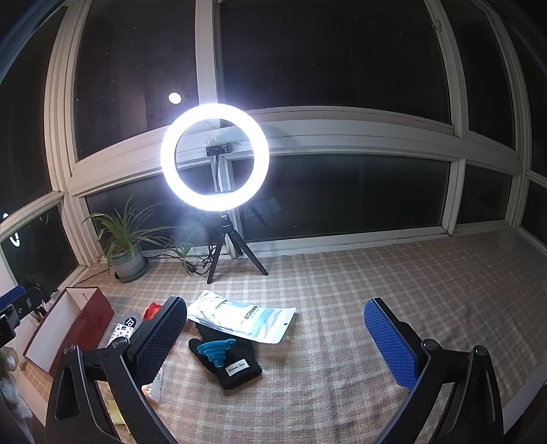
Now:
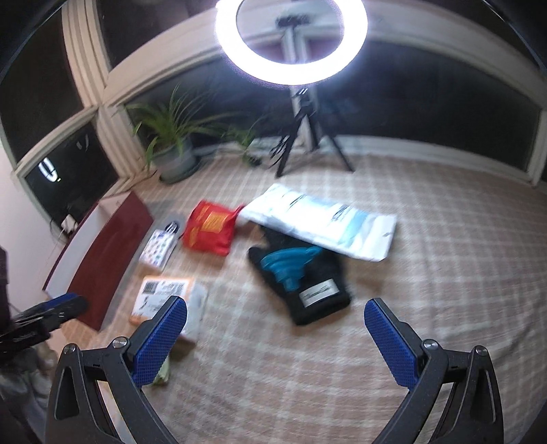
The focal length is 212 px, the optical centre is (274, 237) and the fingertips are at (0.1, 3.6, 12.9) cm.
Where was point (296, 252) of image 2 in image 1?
[218, 343]
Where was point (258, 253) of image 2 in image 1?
[196, 343]
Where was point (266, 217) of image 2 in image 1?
[199, 318]
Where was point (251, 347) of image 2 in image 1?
[197, 405]
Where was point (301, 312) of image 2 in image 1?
[227, 380]
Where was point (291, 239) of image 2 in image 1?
[218, 333]
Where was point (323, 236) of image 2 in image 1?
[238, 330]
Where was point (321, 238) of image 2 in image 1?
[237, 332]
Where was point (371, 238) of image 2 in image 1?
[273, 328]
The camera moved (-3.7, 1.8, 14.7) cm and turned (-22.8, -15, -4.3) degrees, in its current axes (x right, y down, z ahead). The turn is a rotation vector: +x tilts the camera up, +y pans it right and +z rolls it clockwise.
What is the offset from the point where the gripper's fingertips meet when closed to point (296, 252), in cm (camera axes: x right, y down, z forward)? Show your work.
Same point in image 1: (218, 343)
Lens distortion: too large to triangulate
Estimated depth ≈ 24.7 cm
Right of the camera = (x - centre x) × depth / focal length = (296 - 274) × 24.7 / 212 = 2.6 cm
Down from the camera = (y - centre y) × depth / focal length = (252 - 237) × 24.7 / 212 = 1.7 cm
Offset = (right, down, depth) - fingertips = (2.6, 1.7, 24.7) - (0.1, 3.6, 12.9) = (2.5, -1.9, 11.8) cm
Between the fingers? no
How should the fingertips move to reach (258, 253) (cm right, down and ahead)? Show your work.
Same point in image 1: (196, 343)
Lens distortion: too large to triangulate
Estimated depth ≈ 32.1 cm
Right of the camera ≈ -2.4 cm
Down from the camera ≈ 2.6 cm
Offset = (right, down, depth) - fingertips = (-2.4, 2.6, 32.1) - (0.1, 3.6, 12.9) = (-2.5, -1.0, 19.2) cm
Between the fingers? no
